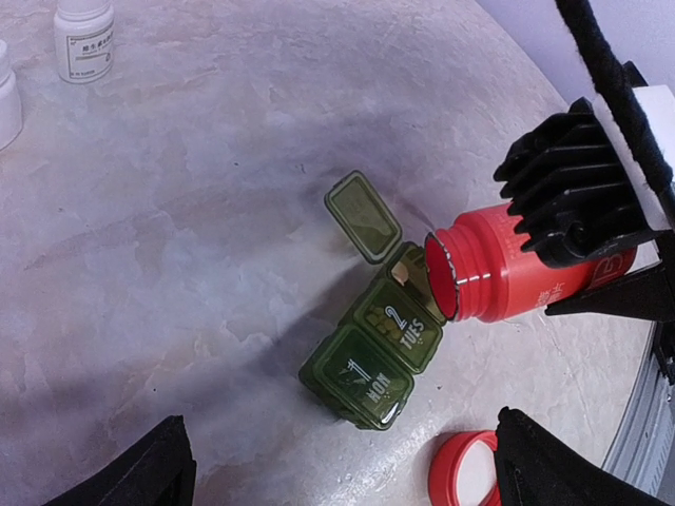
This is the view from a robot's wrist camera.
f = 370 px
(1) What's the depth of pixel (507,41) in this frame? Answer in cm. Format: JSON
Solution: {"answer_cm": 50.8}
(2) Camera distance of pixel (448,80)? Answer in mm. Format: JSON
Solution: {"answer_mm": 326}
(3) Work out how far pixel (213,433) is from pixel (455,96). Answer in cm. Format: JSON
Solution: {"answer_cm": 32.8}
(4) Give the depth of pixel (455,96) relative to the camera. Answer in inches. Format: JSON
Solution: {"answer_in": 12.5}
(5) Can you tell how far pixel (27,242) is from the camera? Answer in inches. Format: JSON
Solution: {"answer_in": 4.7}
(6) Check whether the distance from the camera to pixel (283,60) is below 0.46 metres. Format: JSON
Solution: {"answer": true}
